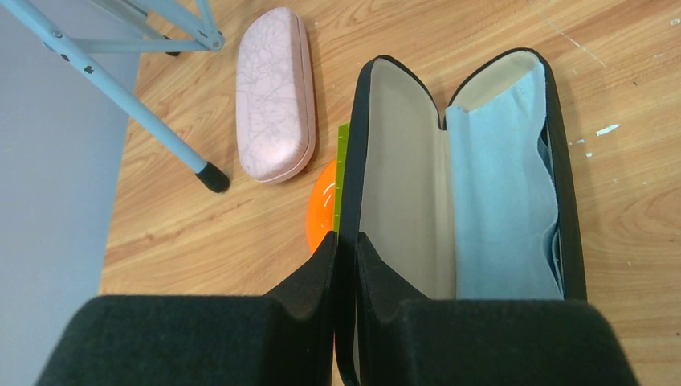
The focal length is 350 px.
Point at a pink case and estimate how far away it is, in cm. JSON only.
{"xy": [275, 90], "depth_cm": 25.4}
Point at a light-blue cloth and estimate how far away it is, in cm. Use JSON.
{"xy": [502, 182], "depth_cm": 16.4}
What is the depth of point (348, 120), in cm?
25.2
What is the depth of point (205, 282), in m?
0.298
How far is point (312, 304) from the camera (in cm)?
7.4
